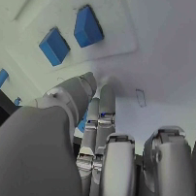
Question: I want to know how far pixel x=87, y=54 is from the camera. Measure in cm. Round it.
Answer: Approximately 12 centimeters

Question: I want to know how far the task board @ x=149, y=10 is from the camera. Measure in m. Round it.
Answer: Approximately 0.08 meters

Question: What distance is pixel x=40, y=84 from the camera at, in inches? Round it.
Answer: Approximately 8 inches

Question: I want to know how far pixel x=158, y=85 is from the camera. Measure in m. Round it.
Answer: Approximately 0.12 meters

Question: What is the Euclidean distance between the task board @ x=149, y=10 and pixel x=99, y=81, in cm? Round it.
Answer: Approximately 8 centimeters

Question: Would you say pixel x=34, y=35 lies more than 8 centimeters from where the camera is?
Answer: Yes

